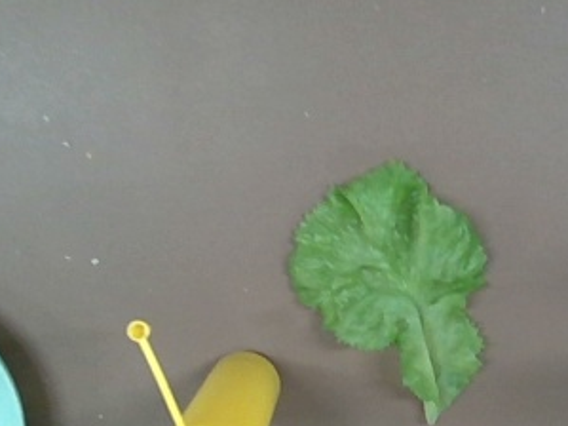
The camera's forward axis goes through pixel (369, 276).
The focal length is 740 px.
Input: In the camera's frame, with x right, y up, z forward, what is the (x, y, z) position of the green lettuce leaf in centimetres?
Output: 1.2, 0.9, 47.5
